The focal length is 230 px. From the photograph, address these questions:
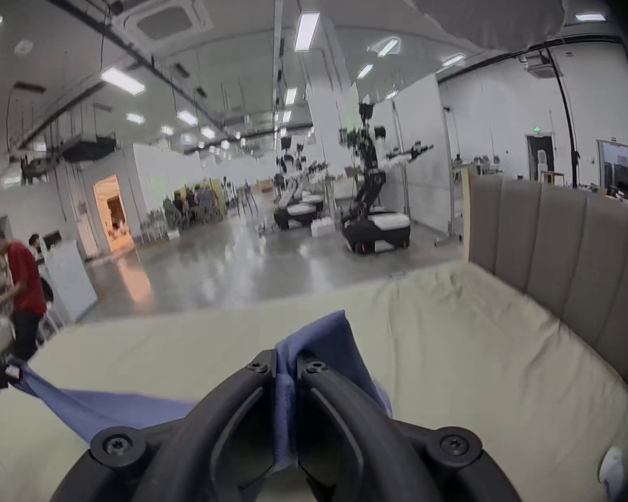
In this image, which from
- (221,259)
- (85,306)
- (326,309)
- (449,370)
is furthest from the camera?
(221,259)

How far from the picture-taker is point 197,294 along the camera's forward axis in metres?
2.118

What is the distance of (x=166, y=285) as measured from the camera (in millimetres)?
2446

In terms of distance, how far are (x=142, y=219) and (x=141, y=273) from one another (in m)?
3.508

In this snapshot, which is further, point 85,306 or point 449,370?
point 85,306

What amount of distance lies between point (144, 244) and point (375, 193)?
6254 mm

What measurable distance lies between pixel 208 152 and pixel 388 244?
257.19 inches

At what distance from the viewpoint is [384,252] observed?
232.2 centimetres

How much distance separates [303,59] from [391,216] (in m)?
5.364

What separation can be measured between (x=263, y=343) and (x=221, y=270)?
2.312 meters

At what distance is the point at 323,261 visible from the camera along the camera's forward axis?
241.6 cm

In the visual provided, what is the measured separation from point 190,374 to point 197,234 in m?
5.377

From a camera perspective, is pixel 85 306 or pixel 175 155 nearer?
pixel 85 306

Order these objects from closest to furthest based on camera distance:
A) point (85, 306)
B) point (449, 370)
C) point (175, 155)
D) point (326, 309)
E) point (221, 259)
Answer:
point (449, 370) < point (326, 309) < point (85, 306) < point (221, 259) < point (175, 155)

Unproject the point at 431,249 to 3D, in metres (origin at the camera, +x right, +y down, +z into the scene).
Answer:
(1.225, -0.022, 2.224)

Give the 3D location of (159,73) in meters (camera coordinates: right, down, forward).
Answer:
(-2.857, -3.563, 2.903)

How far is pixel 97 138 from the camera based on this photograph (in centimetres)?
391.0

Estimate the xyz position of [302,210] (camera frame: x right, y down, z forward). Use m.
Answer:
(-0.177, -0.655, 3.708)

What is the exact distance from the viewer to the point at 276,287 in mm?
2044

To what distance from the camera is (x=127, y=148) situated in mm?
4815

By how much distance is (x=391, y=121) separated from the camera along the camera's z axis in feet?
9.338

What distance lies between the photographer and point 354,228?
224.3cm
